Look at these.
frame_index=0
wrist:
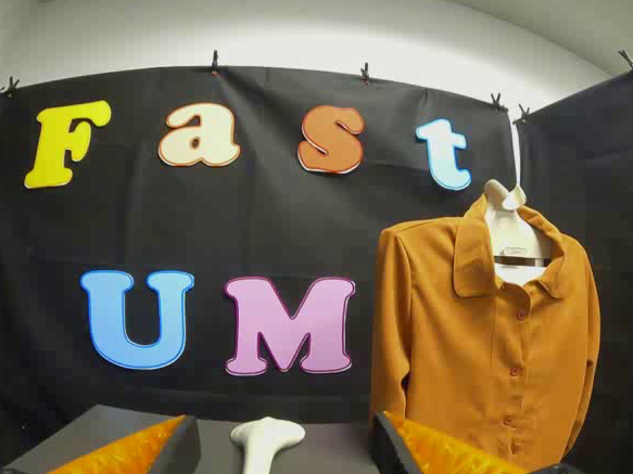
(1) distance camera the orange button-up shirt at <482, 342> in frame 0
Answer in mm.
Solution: 464 millimetres.
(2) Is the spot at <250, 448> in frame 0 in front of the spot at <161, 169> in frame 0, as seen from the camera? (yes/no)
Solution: Yes.
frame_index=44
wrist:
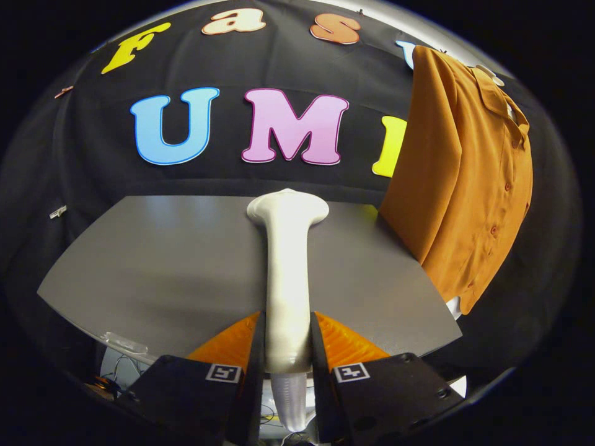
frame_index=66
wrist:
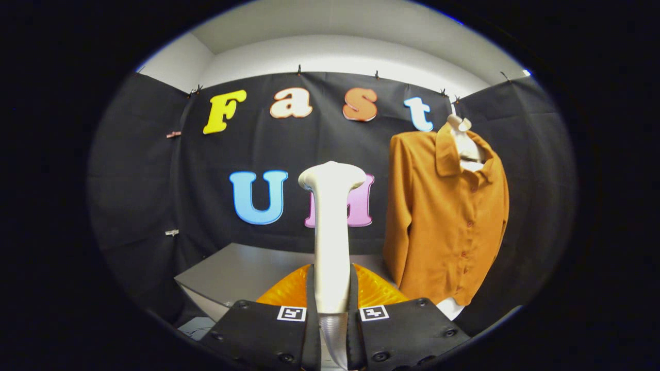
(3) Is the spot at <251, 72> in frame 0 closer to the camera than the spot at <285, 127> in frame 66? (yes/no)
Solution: No.
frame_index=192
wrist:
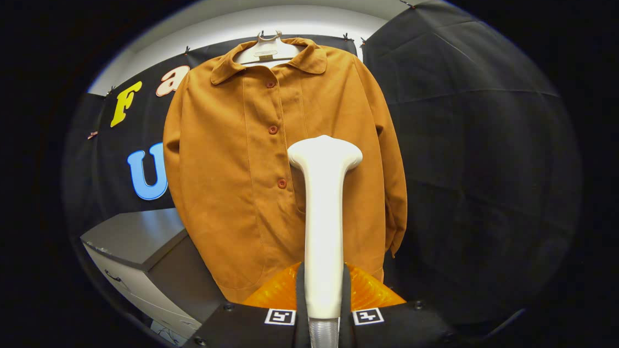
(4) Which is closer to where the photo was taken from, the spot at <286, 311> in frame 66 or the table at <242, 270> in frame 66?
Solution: The spot at <286, 311> in frame 66.
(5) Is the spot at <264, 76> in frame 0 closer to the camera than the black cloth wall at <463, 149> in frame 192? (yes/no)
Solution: No.
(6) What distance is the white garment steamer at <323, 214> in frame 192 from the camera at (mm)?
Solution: 133 millimetres.
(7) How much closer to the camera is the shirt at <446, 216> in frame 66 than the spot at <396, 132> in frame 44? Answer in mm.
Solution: 369 millimetres.
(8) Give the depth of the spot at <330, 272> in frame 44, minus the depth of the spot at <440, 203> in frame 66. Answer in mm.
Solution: -125 millimetres.
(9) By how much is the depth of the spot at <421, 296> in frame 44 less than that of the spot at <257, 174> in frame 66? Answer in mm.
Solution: 619 millimetres.
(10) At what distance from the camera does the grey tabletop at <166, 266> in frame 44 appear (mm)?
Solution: 190 millimetres.
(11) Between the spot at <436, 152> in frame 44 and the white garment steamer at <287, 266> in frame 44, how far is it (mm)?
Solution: 235 millimetres.
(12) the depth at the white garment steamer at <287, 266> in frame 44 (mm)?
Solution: 170 millimetres.
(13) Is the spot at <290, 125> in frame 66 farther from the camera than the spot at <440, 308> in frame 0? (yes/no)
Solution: Yes.
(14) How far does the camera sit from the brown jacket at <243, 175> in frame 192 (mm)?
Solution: 288 millimetres.
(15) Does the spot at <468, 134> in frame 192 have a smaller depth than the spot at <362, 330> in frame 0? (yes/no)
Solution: Yes.
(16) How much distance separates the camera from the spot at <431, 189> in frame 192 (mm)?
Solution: 615 millimetres.
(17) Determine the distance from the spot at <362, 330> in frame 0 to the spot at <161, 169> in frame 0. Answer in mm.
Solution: 790 millimetres.
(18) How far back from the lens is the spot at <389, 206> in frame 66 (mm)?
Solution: 401 millimetres.
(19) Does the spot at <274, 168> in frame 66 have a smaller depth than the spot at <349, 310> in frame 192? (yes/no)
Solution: No.
